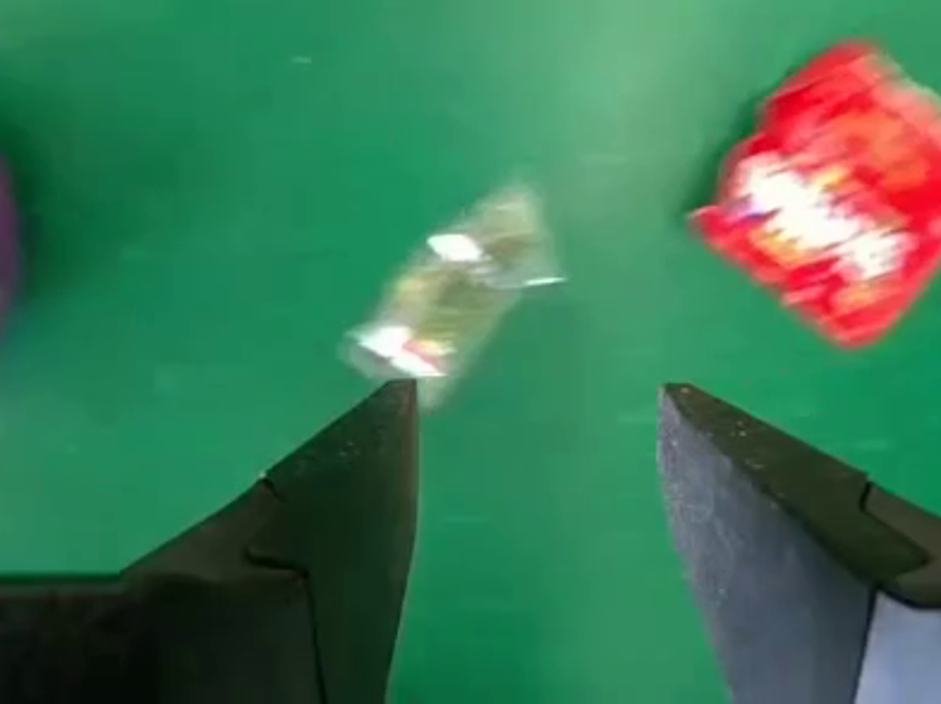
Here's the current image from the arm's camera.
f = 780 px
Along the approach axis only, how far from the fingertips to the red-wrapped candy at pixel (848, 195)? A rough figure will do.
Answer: 13 centimetres
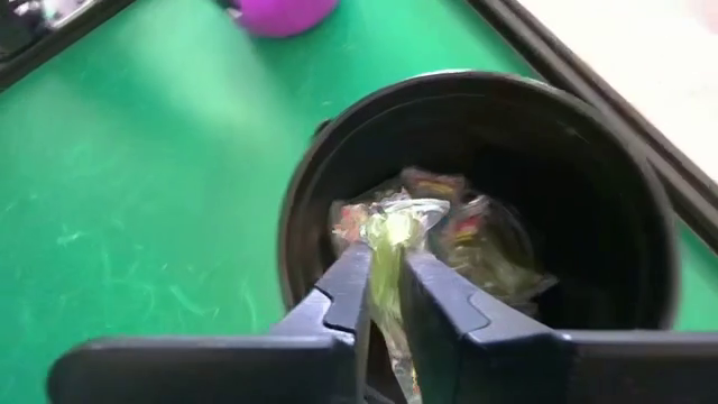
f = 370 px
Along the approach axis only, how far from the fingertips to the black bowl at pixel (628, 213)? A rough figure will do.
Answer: 4 centimetres
